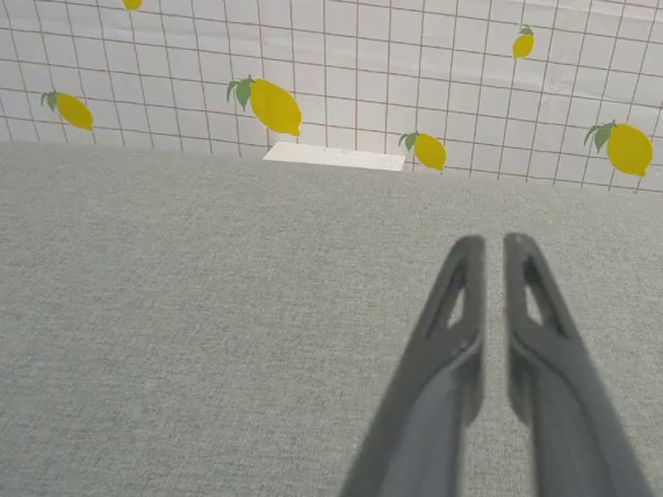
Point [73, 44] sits 96 cm from the camera.
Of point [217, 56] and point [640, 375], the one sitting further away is point [217, 56].
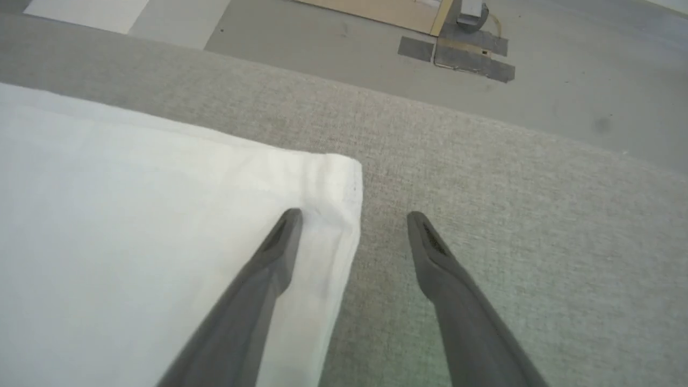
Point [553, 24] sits 57 cm from the camera.
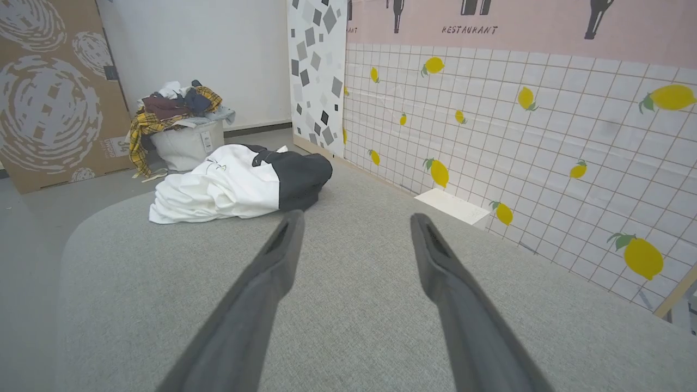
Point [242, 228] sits 38 cm from the camera.
